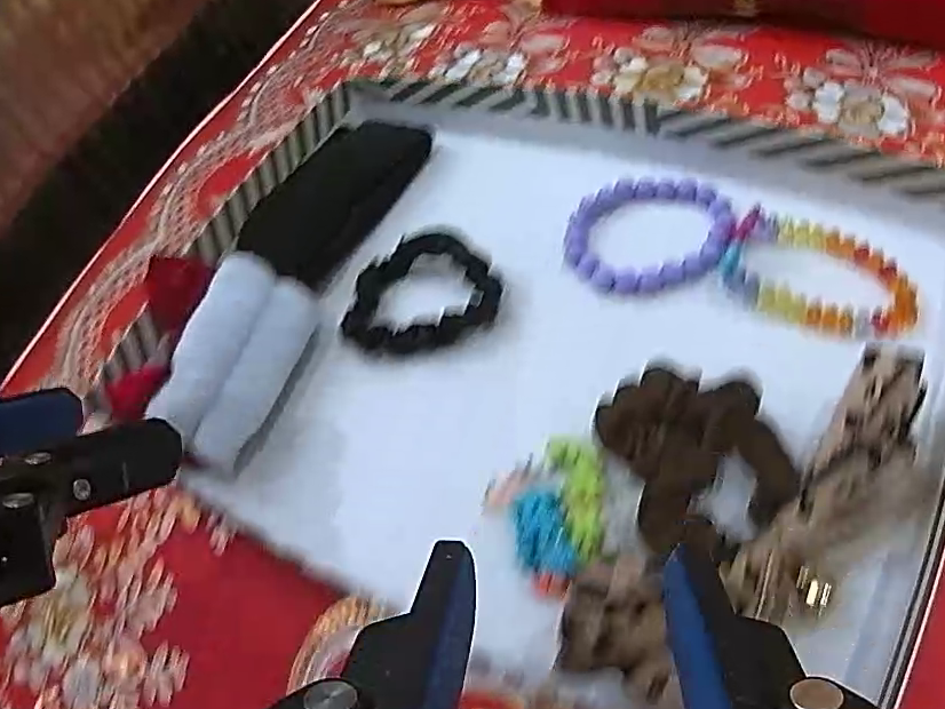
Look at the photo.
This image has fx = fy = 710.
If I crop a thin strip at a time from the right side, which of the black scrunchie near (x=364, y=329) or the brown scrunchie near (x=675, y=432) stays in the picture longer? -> the black scrunchie
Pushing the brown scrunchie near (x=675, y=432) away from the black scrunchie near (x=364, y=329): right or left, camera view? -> right
